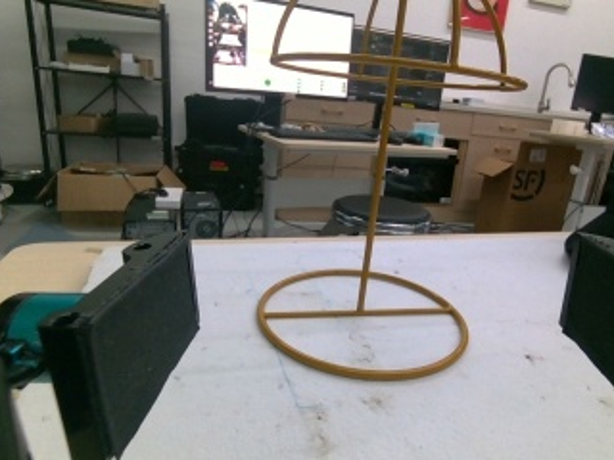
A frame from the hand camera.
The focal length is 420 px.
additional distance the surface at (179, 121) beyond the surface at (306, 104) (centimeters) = 47
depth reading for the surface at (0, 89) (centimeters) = 276
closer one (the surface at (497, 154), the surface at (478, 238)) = surface at (478, 238)
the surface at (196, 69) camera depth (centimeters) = 297
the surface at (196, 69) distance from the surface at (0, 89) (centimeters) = 120
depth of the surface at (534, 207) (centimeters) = 258
